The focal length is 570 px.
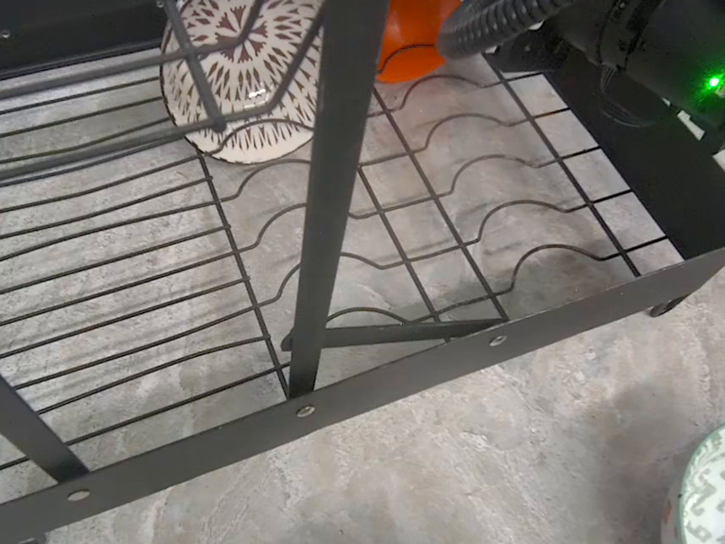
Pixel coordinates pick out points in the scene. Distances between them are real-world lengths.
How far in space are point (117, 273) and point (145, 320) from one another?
3.5cm

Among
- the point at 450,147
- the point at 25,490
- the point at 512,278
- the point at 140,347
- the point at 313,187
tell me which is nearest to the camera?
the point at 313,187

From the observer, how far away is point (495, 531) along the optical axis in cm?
28.1

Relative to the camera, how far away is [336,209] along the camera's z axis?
144 millimetres

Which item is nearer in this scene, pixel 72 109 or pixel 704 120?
pixel 704 120

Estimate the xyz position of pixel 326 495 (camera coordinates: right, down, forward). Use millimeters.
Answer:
(-19, 106, 278)

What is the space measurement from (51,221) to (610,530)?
1.154 ft

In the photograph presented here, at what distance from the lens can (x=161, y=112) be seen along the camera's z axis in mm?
388

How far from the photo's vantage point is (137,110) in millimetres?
386

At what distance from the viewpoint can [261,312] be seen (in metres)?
0.324

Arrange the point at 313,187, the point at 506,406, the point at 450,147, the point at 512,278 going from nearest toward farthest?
the point at 313,187, the point at 506,406, the point at 512,278, the point at 450,147

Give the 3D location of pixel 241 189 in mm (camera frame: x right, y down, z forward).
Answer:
(-79, -48, 360)

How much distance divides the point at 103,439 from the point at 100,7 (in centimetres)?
24.3

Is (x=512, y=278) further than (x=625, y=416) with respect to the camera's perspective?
Yes

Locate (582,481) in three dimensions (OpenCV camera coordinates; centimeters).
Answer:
(11.4, 10.4, 30.1)

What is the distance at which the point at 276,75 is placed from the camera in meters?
0.377

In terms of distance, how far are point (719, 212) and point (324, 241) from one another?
0.267m

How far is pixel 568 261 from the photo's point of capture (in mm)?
372

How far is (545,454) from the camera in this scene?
0.305 meters

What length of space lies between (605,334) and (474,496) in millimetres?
129

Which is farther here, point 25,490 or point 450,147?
point 450,147

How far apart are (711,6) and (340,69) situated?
0.723 ft

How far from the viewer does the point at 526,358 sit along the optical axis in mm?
335
